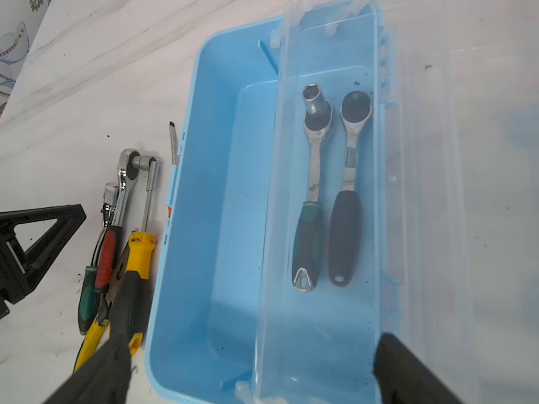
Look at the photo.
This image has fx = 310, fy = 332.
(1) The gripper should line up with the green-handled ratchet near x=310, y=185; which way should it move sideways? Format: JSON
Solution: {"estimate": "right"}
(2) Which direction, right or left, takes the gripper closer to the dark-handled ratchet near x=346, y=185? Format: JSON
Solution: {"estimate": "right"}
